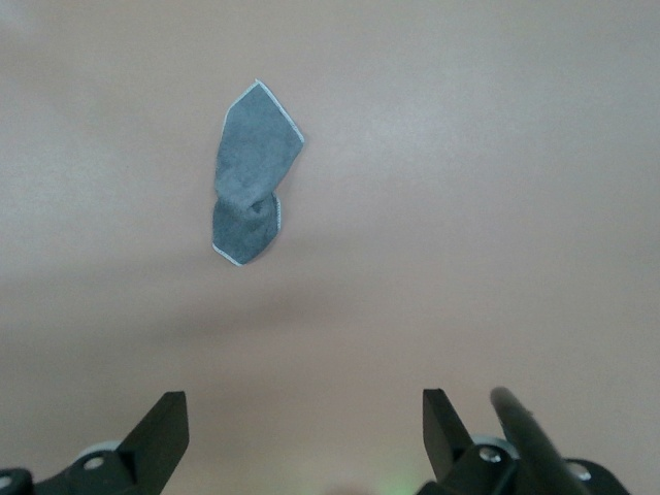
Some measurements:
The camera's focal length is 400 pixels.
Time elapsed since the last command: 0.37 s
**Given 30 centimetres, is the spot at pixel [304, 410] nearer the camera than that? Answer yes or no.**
no

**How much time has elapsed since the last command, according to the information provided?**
0.37 s

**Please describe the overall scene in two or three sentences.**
A crumpled blue cloth with a lighter stitched edge lies on a plain, pale beige surface. Two black gripper fingers are visible along the bottom edge of the image, one on the left and one on the right. No other distinct objects rest on the surface.

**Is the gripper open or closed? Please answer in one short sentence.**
The gripper is open.

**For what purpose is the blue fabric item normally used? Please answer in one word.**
Cleaning

